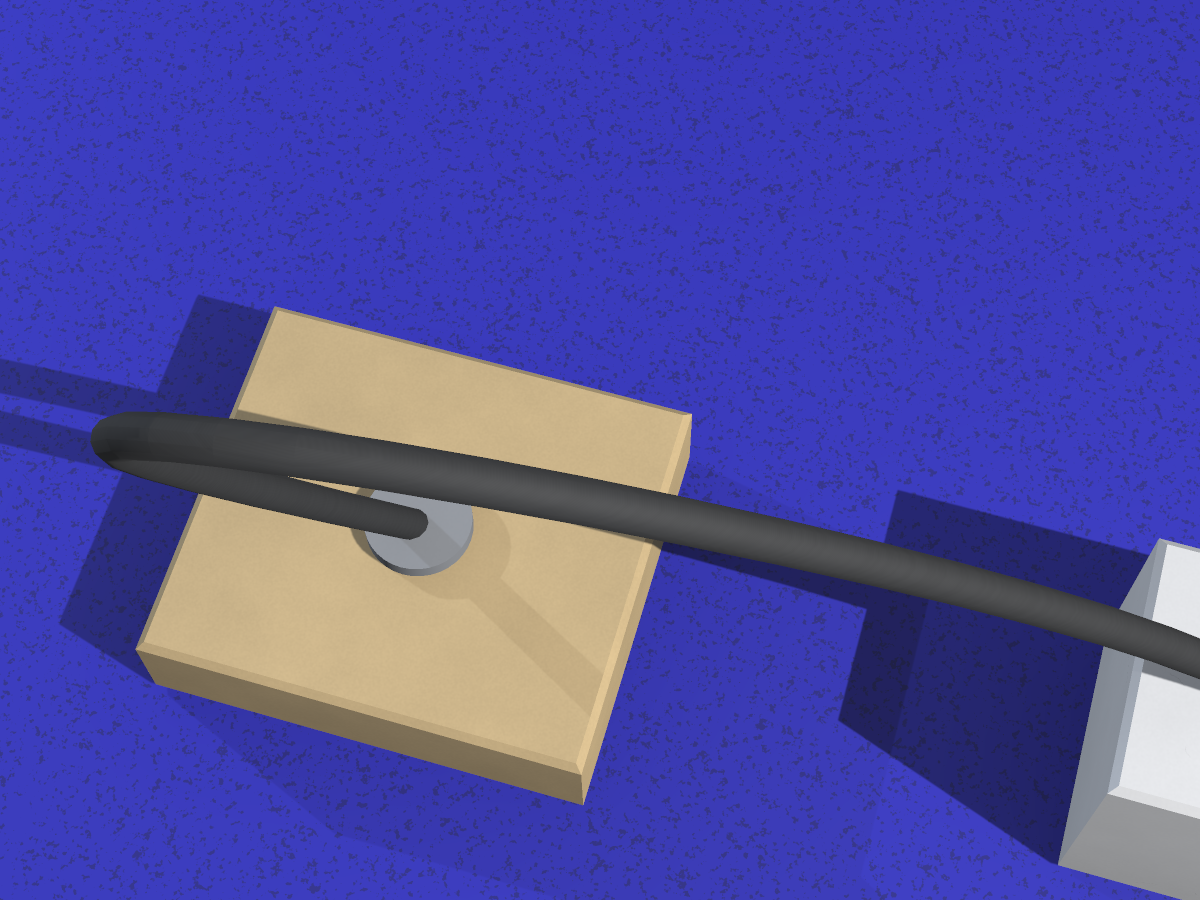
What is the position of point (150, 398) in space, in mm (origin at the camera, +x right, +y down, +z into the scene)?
(-132, -15, 650)

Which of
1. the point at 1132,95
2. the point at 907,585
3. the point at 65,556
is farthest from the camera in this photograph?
the point at 1132,95

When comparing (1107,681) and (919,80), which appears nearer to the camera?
(1107,681)

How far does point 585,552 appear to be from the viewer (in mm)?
593

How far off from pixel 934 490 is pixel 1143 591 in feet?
0.30

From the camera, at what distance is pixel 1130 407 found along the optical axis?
25.41 inches

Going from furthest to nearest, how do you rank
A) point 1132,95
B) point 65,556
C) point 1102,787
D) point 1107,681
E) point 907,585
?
point 1132,95
point 65,556
point 1107,681
point 1102,787
point 907,585

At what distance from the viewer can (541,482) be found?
38.4 cm

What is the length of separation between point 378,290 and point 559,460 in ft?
0.32

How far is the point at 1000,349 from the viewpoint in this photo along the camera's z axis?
0.65m

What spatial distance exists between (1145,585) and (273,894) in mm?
241

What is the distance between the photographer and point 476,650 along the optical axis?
1.908ft

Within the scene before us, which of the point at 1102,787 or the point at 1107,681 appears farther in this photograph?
the point at 1107,681

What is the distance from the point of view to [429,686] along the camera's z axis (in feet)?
1.89

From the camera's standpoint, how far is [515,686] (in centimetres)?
57.7

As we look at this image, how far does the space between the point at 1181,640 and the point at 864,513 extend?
0.517 feet

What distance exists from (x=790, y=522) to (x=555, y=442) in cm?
20.3

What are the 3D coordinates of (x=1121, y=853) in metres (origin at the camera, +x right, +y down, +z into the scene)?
(0.133, 0.103, 0.562)

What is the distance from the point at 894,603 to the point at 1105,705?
7.1 cm

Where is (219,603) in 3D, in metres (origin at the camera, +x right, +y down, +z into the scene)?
(-0.101, 0.041, 0.588)

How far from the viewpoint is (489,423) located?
0.61 metres

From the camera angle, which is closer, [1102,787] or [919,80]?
[1102,787]

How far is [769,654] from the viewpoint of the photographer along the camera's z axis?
61.4 centimetres
